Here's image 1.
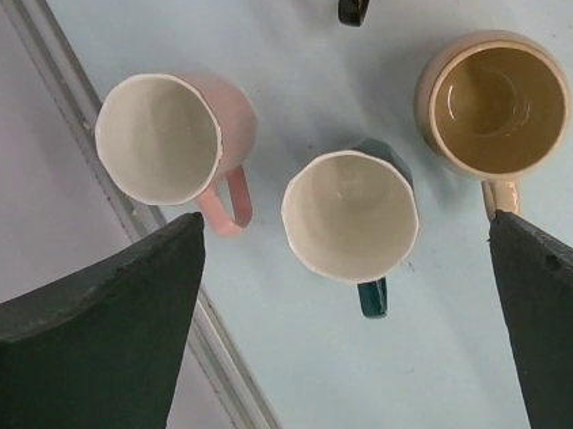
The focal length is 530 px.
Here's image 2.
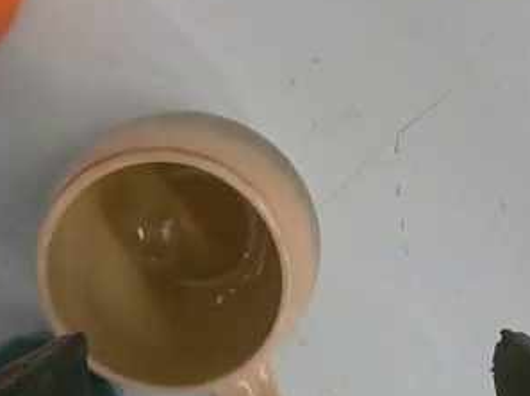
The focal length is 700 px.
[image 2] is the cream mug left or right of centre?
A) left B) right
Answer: A
